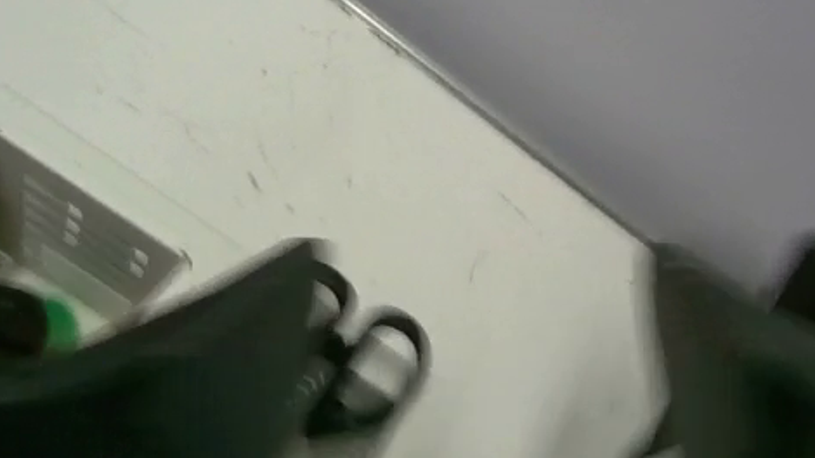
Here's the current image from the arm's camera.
> What distance lies between the black-handled scissors at pixel (347, 406) and the tips of the gripper? Roughly is fine. Tell me briefly.
That's about 254 millimetres.
